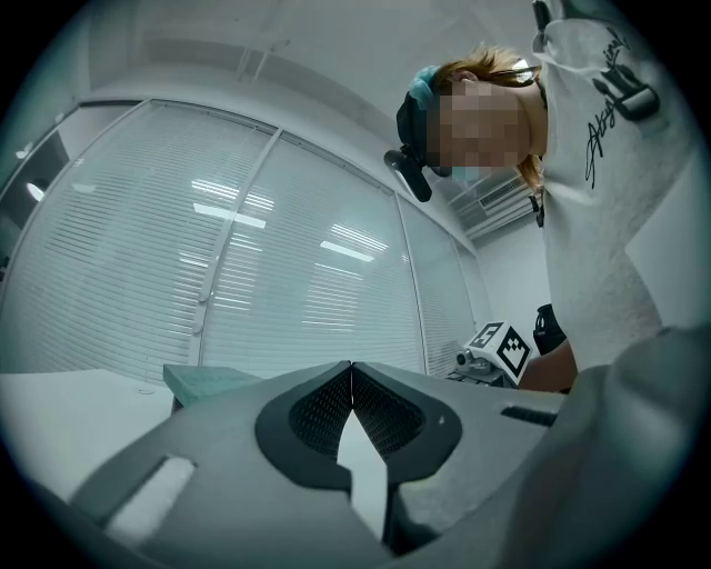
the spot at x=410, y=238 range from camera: 133 cm.
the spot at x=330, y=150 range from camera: 109 cm.
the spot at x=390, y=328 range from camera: 88 cm.
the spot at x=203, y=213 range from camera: 51 cm.
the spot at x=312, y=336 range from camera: 63 cm.
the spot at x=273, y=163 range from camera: 80 cm.
